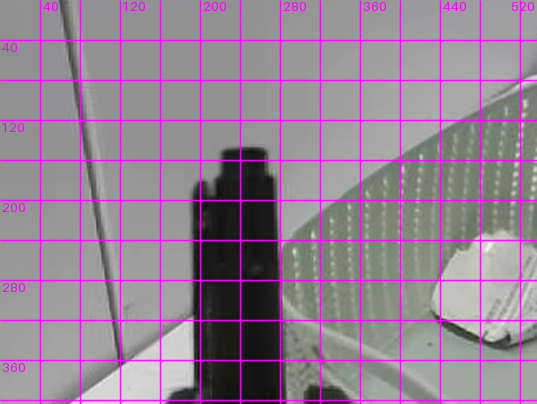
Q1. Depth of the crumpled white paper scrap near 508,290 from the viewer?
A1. 35 centimeters

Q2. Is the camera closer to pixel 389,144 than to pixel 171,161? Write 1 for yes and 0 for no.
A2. 0

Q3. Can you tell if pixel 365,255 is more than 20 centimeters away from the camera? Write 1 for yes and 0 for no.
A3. 1

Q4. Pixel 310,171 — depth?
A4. 40 centimeters

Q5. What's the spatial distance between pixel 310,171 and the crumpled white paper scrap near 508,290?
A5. 11 centimeters

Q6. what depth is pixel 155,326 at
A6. 36 centimeters

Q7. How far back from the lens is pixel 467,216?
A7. 38 centimeters

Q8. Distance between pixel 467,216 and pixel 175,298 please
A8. 14 centimeters

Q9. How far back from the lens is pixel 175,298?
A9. 36 centimeters

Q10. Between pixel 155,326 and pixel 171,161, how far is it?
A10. 8 centimeters

